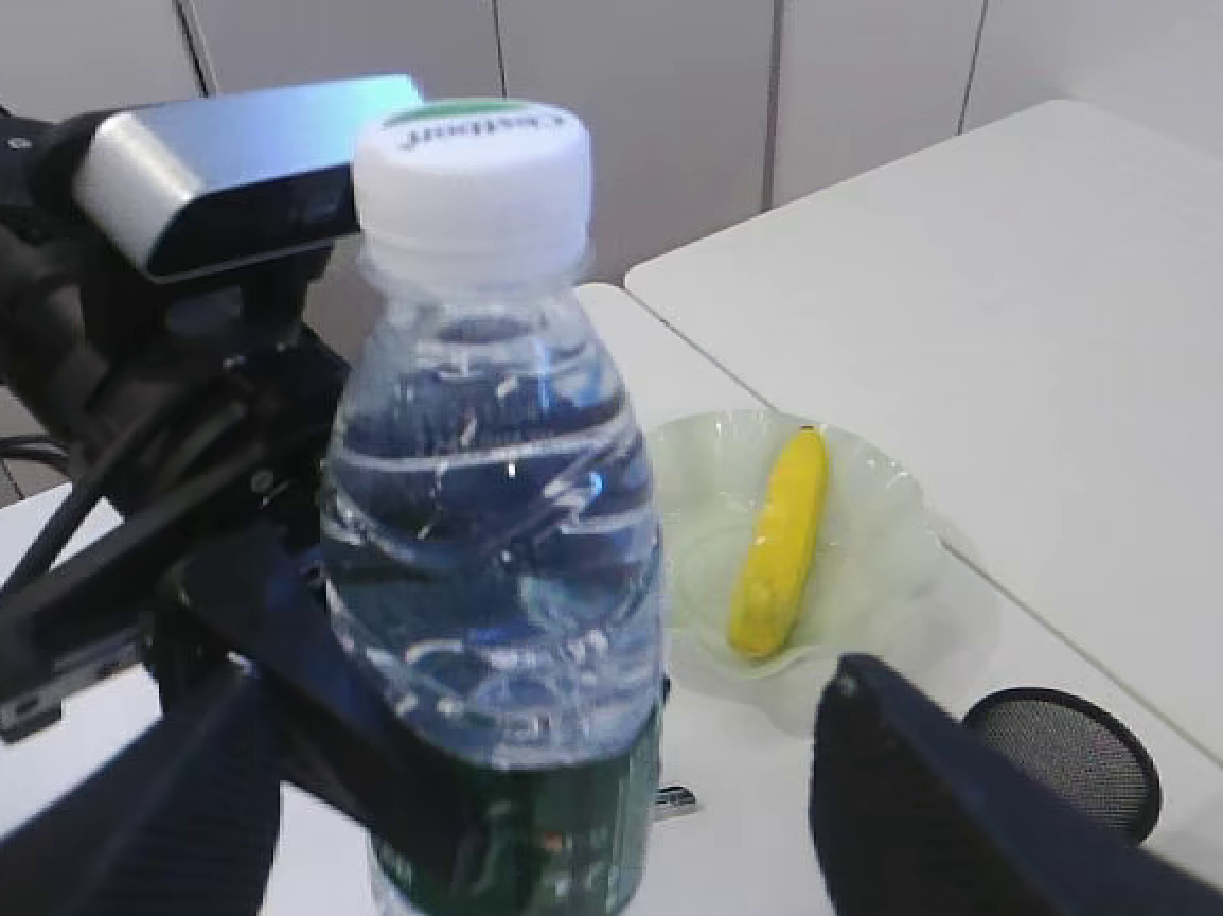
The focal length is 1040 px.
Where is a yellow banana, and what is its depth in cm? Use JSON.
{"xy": [768, 592], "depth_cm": 61.5}
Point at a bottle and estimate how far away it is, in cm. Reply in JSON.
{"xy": [490, 520], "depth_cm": 18.8}
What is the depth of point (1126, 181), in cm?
101.5
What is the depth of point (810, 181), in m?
1.655
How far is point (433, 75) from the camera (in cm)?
130.5
